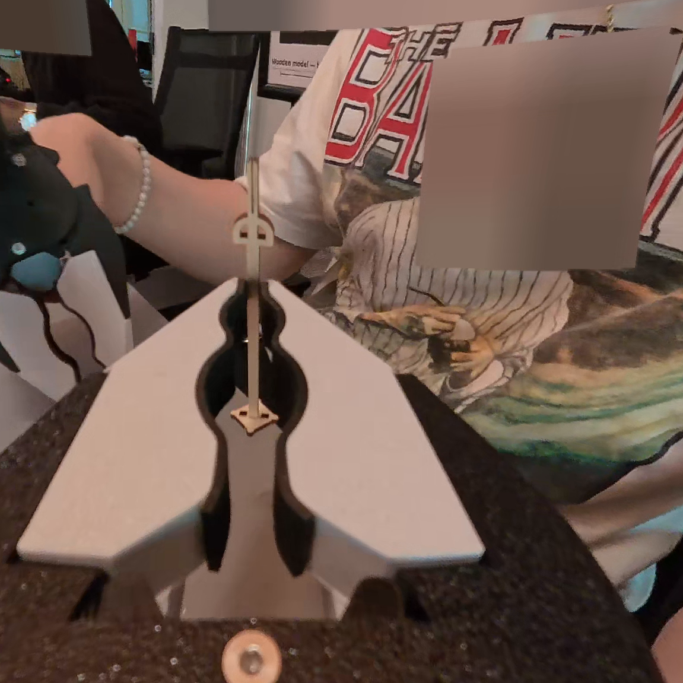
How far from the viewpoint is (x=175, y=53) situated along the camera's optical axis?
1.238 m

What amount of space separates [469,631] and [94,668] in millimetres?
42

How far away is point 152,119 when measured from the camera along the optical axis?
110.8 centimetres

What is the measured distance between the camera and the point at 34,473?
0.067 metres

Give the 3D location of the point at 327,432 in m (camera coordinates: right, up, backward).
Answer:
(-0.004, -0.016, -0.085)

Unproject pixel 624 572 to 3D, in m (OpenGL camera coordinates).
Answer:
(0.176, -0.149, -0.353)

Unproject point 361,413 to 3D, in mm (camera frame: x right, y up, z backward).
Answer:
(2, -13, -90)

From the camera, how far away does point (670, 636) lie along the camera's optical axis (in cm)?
25.7

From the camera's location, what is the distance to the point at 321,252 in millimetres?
487

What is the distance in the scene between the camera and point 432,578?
0.216 feet

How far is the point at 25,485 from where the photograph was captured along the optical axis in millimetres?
66

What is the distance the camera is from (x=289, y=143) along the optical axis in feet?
1.357

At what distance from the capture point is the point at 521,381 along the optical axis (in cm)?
28.0
